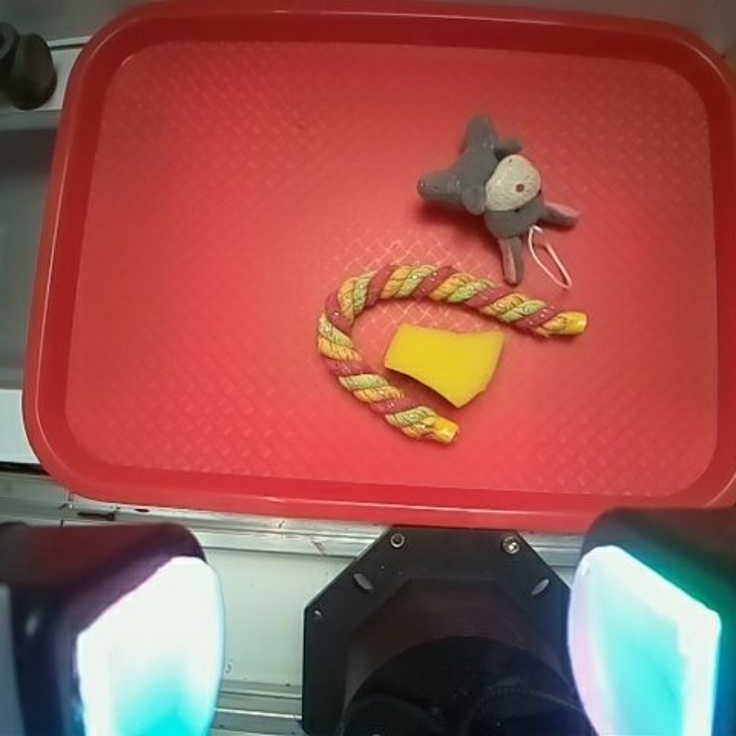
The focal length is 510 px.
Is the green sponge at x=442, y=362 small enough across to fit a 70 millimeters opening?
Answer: Yes
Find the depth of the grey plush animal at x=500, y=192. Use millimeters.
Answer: 270 millimeters
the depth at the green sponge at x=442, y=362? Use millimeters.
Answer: 282 millimeters
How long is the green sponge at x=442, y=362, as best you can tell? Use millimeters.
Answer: 60 millimeters
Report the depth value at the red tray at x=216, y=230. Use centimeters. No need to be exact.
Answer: 30 centimeters
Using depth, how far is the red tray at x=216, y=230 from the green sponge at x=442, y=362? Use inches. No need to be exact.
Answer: 6 inches
